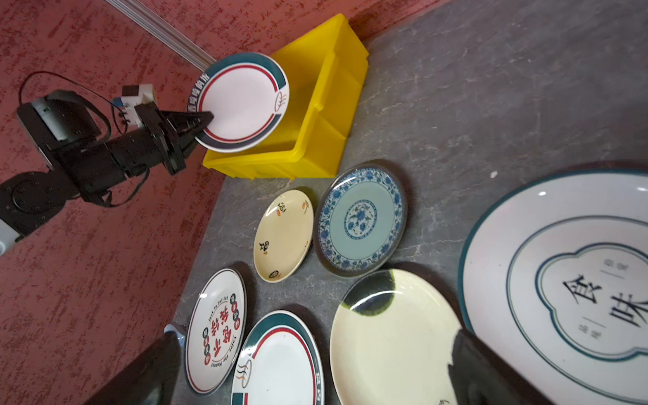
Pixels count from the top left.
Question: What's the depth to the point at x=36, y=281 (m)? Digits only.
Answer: 0.543

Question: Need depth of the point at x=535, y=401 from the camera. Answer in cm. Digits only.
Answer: 6.7

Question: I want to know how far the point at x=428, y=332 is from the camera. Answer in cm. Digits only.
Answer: 28.6

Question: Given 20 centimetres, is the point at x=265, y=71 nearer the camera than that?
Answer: no

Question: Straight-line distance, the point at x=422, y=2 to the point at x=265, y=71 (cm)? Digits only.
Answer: 28.5

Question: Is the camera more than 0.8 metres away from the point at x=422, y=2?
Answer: no

